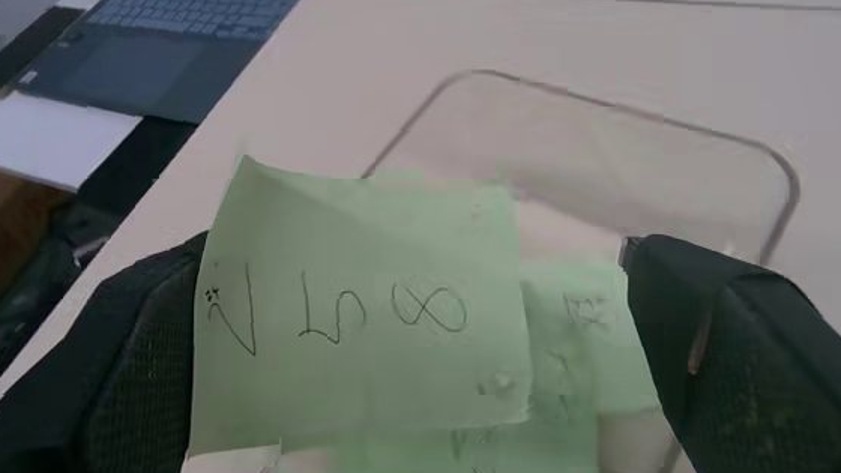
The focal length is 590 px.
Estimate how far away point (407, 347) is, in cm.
9.3
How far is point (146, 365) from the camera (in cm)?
6.8
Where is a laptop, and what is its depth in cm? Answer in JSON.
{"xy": [186, 41], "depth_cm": 64.7}
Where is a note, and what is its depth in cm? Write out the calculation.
Pixel: (361, 301)
Opposite edges: (195, 308), (517, 278)
Apparent size = sqrt((517 - 195)^2 + (308 - 278)^2) = 323 px
Actual size ≈ 5.4 cm
Depth = focal length * actual size / apparent size = 590 * 5.4 / 323 = 9.9 cm
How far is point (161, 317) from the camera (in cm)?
7.2
